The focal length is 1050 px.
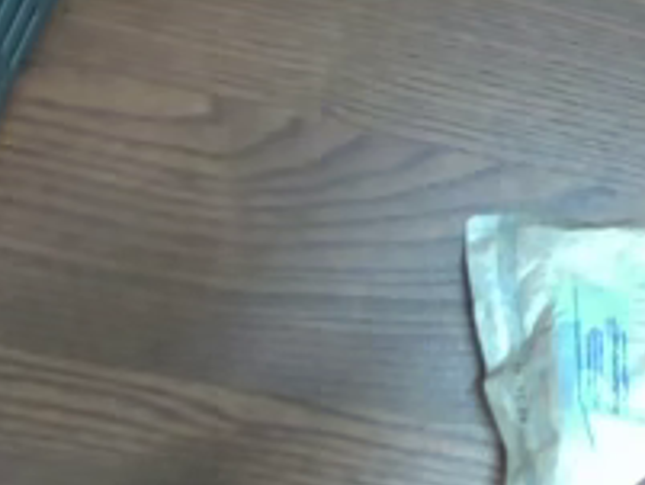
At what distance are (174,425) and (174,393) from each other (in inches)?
0.53

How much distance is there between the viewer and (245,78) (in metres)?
0.482

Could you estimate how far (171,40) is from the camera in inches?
19.07

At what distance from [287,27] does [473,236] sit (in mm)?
127

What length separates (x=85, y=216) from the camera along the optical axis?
47.6 centimetres

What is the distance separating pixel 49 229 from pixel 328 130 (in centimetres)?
12.6

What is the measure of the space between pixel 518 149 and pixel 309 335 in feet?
0.415

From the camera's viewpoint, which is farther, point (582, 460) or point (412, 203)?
point (412, 203)

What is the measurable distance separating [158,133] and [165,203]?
0.032m

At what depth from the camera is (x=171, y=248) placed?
0.475 m

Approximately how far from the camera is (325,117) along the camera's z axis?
480 mm

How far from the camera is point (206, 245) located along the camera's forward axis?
474 mm

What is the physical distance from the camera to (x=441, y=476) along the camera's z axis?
0.462m

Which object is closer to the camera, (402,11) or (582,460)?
(582,460)

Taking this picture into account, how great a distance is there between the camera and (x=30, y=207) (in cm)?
47.7

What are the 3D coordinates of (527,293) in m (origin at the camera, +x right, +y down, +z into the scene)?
(0.094, 0.023, 0.468)

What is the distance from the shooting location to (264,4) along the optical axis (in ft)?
1.593

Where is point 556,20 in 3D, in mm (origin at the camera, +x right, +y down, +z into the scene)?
(111, -105, 483)

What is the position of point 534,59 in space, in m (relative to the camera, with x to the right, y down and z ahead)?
(0.100, -0.086, 0.481)

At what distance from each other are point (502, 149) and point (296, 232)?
10.0cm
